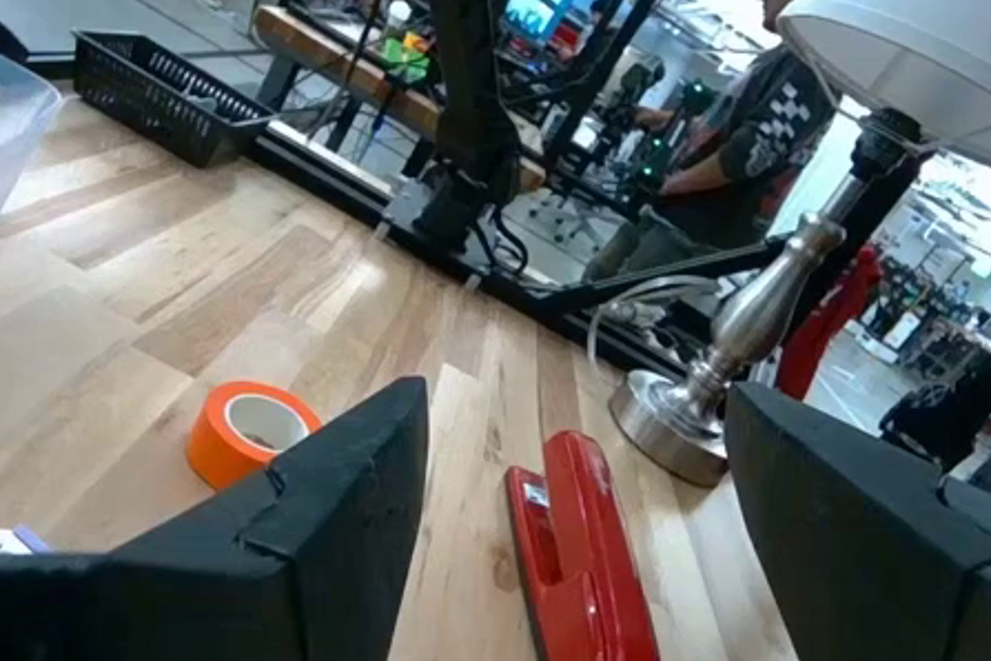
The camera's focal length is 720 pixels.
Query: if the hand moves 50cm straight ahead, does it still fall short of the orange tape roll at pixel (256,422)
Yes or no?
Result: No.
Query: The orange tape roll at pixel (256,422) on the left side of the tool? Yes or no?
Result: Yes.
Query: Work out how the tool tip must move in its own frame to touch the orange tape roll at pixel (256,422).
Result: 14.3cm left, 12.8cm down, 22.5cm forward.
